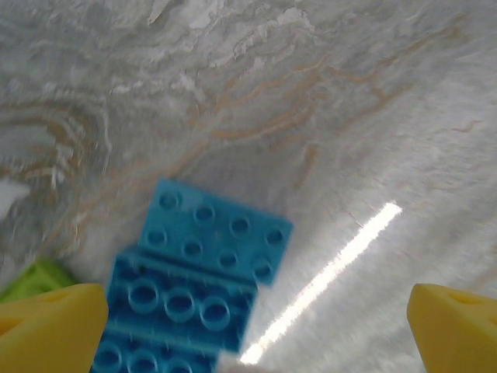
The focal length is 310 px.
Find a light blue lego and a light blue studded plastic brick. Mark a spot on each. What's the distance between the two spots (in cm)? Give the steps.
Light blue lego: at (121, 353), depth ≈ 13.2 cm
Light blue studded plastic brick: at (203, 229), depth ≈ 13.5 cm
Offset across the image ≈ 6.5 cm
Depth offset = 13.5 - 13.2 = 0.3 cm
Distance = √(offset across the image² + depth offset²) = √(6.5² + 0.3²) = 6.5 cm
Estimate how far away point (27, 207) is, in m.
0.147
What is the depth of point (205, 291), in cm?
13.6
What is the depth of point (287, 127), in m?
0.153
